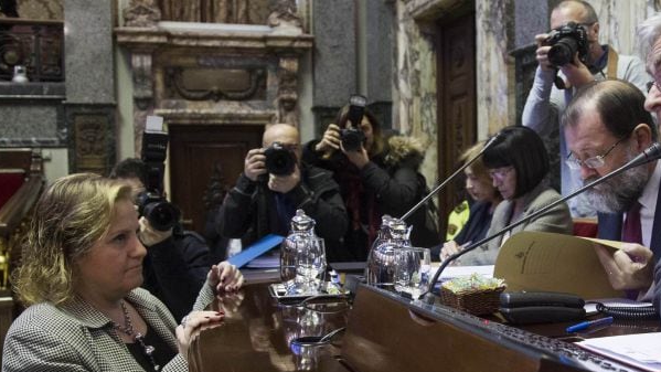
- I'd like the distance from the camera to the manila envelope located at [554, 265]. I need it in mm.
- Roughly 1959mm.
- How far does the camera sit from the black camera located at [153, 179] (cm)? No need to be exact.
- Roughly 243cm.
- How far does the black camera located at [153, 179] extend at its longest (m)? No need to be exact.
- Roughly 0.24m.
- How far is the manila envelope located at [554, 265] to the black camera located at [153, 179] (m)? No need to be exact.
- Roughly 0.94m.
